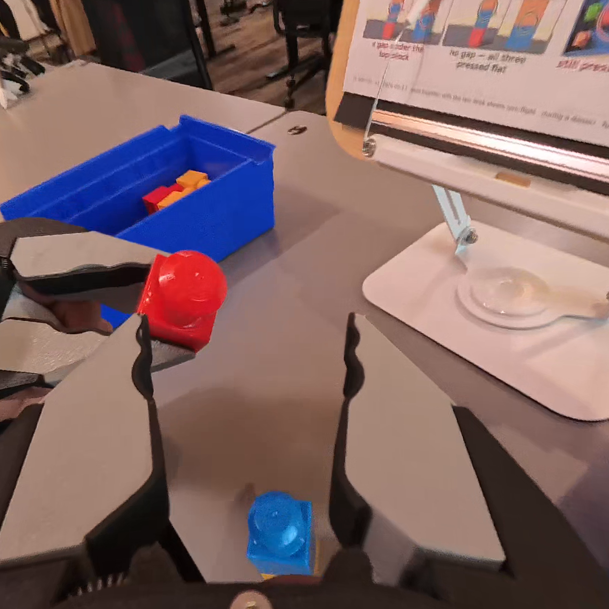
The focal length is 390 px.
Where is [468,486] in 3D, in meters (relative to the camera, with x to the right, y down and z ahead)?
(0.029, 0.035, 0.073)

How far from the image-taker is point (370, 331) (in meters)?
0.122

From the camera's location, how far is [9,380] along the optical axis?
5.73 inches

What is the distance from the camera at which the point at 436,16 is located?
27.9 centimetres

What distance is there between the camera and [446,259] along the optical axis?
1.430 ft

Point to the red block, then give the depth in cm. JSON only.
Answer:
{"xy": [188, 289], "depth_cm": 13.6}

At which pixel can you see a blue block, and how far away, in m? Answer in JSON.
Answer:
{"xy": [279, 532], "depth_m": 0.167}

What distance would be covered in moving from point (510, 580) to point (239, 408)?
0.944 feet

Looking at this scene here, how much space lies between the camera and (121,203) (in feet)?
1.788

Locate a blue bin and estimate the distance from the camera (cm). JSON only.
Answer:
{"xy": [227, 214], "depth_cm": 44.9}

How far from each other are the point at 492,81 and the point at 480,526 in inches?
10.43

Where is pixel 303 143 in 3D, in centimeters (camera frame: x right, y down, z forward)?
(-1.4, -25.8, 69.2)

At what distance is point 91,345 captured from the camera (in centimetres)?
15.2

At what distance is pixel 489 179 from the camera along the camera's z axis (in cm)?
25.2

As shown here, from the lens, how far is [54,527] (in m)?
0.053

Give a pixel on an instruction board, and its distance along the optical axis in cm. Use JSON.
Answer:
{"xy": [535, 16], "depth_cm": 24.3}
